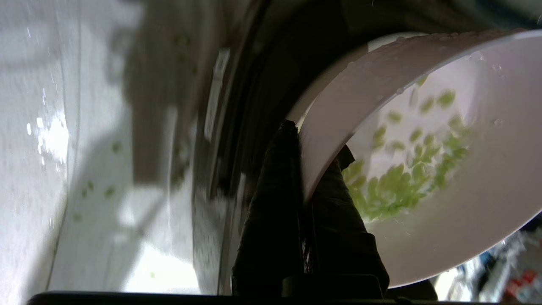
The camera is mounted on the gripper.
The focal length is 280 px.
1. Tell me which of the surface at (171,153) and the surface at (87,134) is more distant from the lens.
The surface at (171,153)
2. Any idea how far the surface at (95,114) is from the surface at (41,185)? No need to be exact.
9 centimeters
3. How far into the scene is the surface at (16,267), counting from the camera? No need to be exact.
28 centimeters
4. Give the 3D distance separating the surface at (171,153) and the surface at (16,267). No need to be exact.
19 centimeters
